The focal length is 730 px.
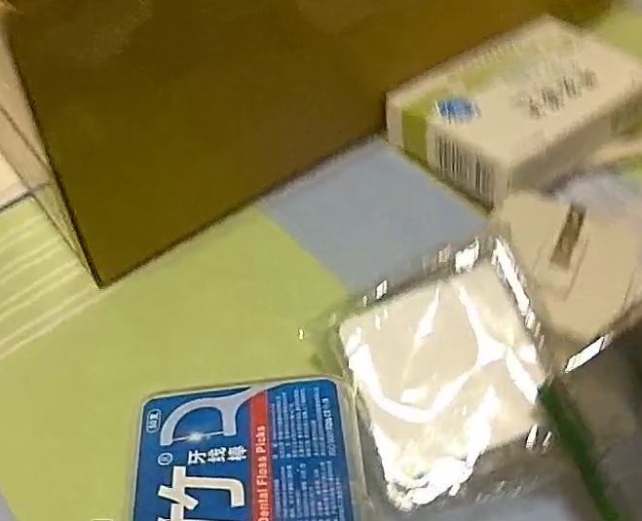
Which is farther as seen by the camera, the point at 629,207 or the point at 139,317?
the point at 629,207

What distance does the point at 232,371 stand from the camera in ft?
0.836

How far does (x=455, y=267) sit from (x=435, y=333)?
0.078 ft

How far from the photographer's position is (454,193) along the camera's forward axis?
30.8 centimetres

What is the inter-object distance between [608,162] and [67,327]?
251 millimetres

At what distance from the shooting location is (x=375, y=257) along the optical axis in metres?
0.287

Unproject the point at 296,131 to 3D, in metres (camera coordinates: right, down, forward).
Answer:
(-0.009, -0.051, 0.281)

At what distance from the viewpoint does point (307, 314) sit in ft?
0.886

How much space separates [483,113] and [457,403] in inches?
5.66

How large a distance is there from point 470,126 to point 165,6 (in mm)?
144

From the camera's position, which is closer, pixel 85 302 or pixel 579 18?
pixel 85 302

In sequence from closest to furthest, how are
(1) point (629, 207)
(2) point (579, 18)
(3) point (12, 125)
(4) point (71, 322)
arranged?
1. (3) point (12, 125)
2. (4) point (71, 322)
3. (1) point (629, 207)
4. (2) point (579, 18)

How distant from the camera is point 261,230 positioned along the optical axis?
29.4cm

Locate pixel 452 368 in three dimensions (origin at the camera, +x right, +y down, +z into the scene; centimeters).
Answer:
(3.9, 3.1, 20.9)

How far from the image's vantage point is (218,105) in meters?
0.240

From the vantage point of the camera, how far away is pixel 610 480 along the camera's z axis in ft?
0.628

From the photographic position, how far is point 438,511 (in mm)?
222
